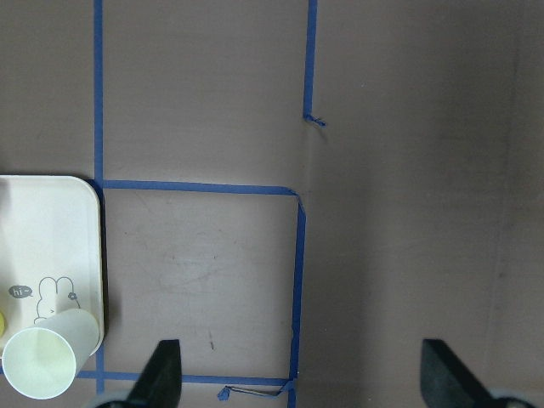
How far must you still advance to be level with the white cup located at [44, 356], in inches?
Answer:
11.0 inches.
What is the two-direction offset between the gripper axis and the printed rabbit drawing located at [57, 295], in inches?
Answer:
11.0 inches left; 3.5 inches down.
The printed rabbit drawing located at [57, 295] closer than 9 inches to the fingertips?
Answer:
No.
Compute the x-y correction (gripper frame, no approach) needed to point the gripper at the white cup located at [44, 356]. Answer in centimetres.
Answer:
28.2 centimetres left; 15.2 centimetres down.
